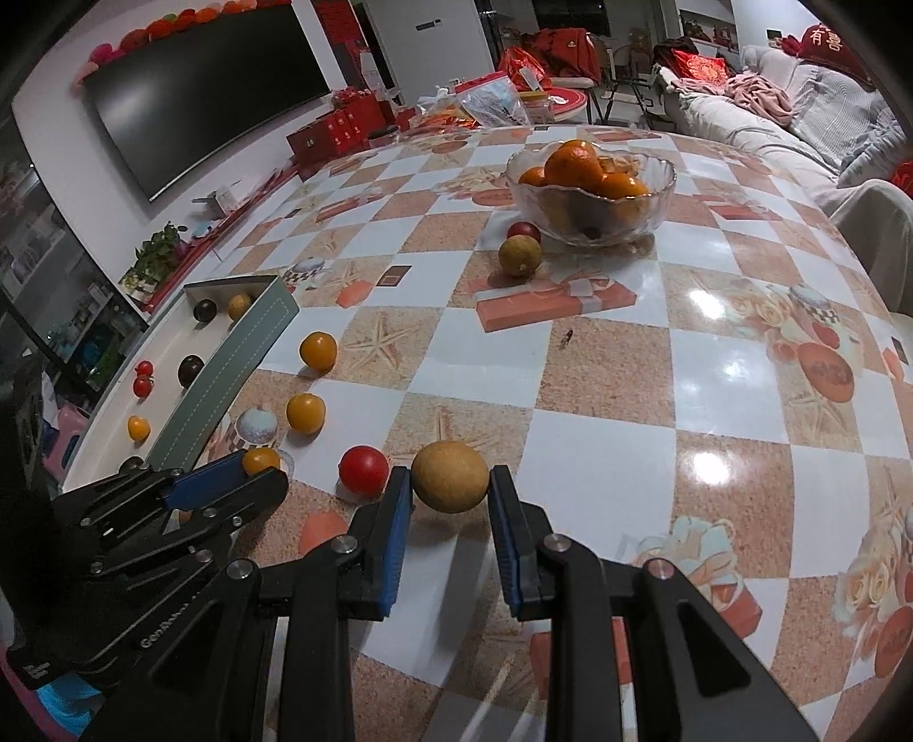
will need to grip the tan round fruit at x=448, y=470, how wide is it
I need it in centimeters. 2.5 cm
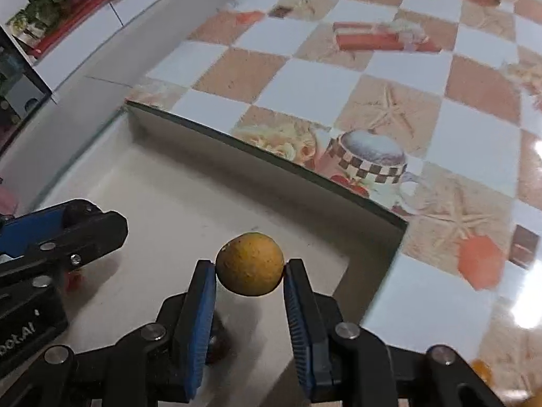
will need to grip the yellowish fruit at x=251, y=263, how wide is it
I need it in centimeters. 2.5 cm
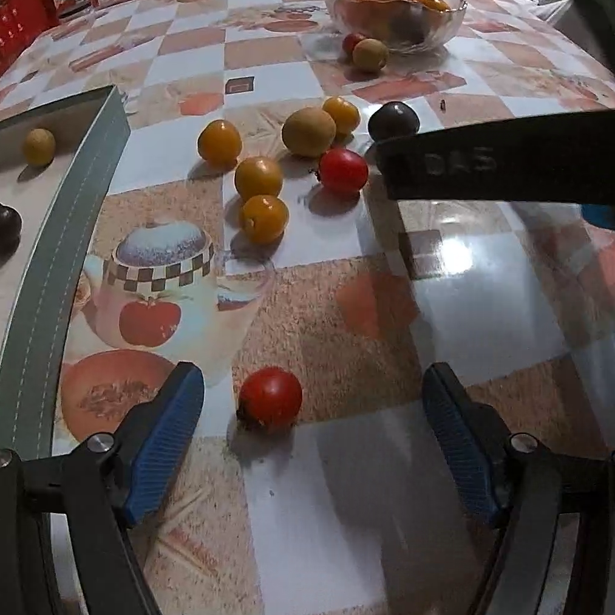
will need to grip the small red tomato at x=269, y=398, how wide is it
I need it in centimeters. 1.9 cm
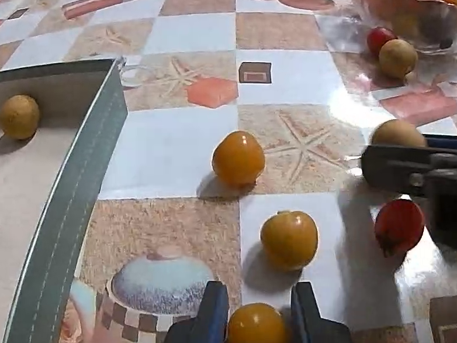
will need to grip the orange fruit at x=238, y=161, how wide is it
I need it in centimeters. 2.2 cm
